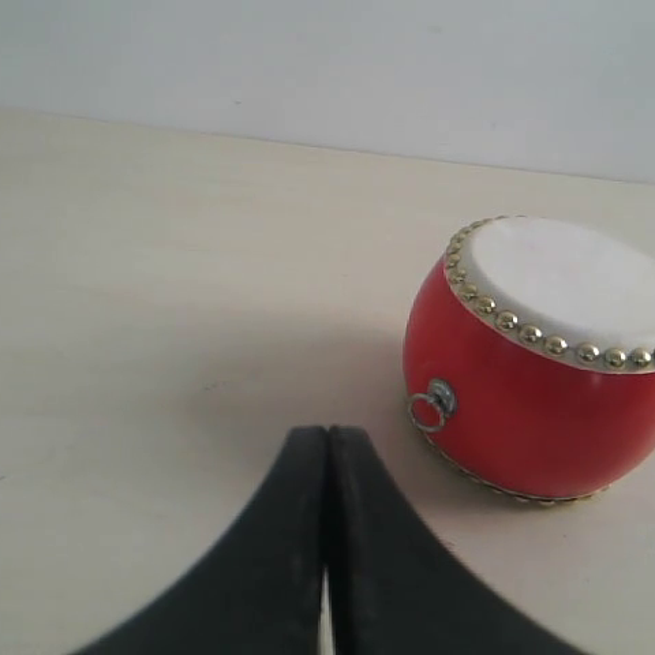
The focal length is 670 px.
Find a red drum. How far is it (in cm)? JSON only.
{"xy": [554, 360], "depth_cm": 28.3}
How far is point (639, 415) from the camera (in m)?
0.291
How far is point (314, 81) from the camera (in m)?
0.645
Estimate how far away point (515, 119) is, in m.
0.678
